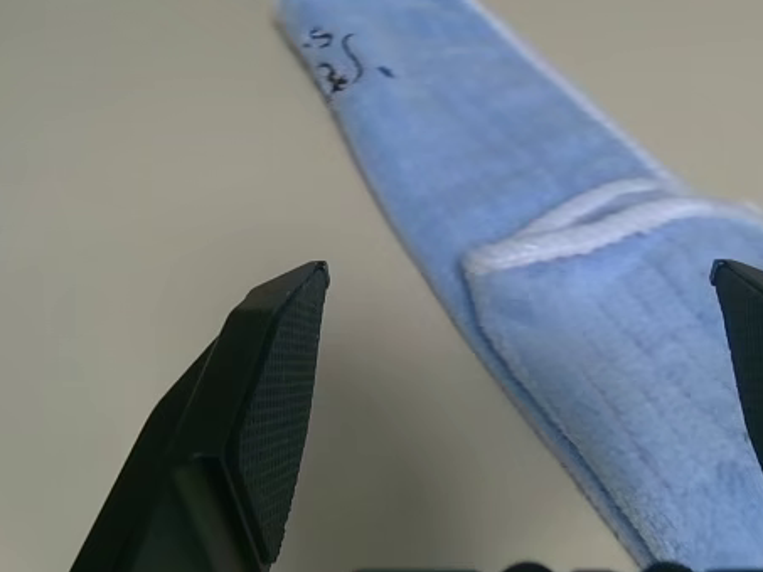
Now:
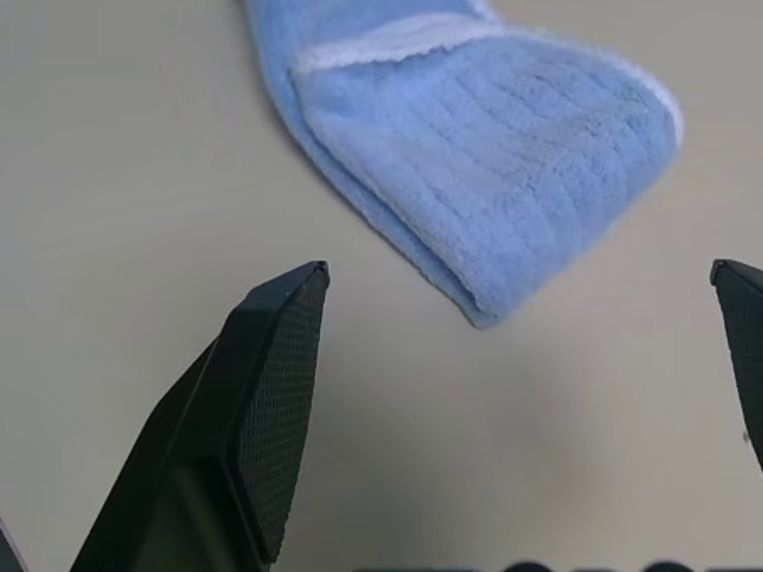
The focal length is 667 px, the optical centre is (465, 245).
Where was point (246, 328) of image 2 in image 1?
on the gripper
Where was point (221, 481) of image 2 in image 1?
on the gripper
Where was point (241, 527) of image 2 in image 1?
on the gripper
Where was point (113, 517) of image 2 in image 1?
on the gripper
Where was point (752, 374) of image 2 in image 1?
on the gripper
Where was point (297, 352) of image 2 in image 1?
on the gripper
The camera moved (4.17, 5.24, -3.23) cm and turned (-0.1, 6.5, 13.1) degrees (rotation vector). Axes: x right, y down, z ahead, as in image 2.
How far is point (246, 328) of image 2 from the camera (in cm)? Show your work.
In image 1: it moves with the camera, so can't triangulate
Depth: about 10.1 cm
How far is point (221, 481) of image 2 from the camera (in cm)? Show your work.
In image 1: it moves with the camera, so can't triangulate
Depth: about 8.1 cm
